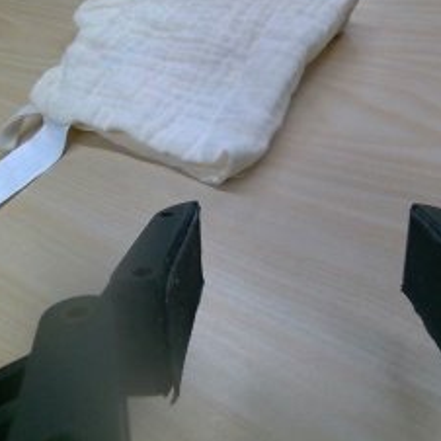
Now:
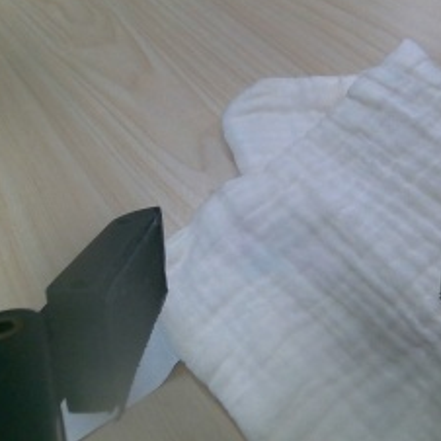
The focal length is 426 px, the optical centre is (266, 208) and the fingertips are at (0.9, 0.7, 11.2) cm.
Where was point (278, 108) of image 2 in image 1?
[113, 4]
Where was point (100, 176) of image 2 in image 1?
out of view
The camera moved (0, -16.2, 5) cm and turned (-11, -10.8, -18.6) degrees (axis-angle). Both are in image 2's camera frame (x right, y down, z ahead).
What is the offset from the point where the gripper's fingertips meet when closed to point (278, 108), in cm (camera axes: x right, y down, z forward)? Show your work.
In image 1: (113, 4)
Lens distortion: small
With the camera's turn undone = (113, 4) rotated by (11, 10.8, 18.6) degrees = (276, -128)
Parallax in y = -128 - 108 = -236 px
Pixels from centre = -128 - 208 = -336 px
Depth = (focal length × move down - pixels from centre × move ahead) / parallax = (426 × (-16.2) - (-336) × 5) / (-236) = (-6901.2 - (-1680)) / (-236) = -5221.2 / (-236) = 22.1 cm
Right of the camera = (x - centre x) × depth / focal length = (278 - 266) × 22.1 / 426 = 0.6 cm
Down from the camera = (y - centre y) × depth / focal length = (108 - 208) × 22.1 / 426 = -5.2 cm
From the fingertips = (right, down, depth) - fingertips = (0.6, -5.2, 22.1) - (0.9, 0.7, 11.2) = (-0.3, -5.9, 10.9) cm
If I closed now, would that point be between the fingertips? no
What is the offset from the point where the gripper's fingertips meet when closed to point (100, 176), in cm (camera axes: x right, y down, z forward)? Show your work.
In image 1: out of view, so can't triangulate
Estimated depth ≈ 22.3 cm
Right of the camera = (x - centre x) × depth / focal length = (100 - 266) × 22.3 / 426 = -8.7 cm
Down from the camera = (y - centre y) × depth / focal length = (176 - 208) × 22.3 / 426 = -1.7 cm
From the fingertips = (right, down, depth) - fingertips = (-8.7, -1.7, 22.3) - (0.9, 0.7, 11.2) = (-9.6, -2.4, 11.1) cm
If I closed now, would that point be between the fingertips? no
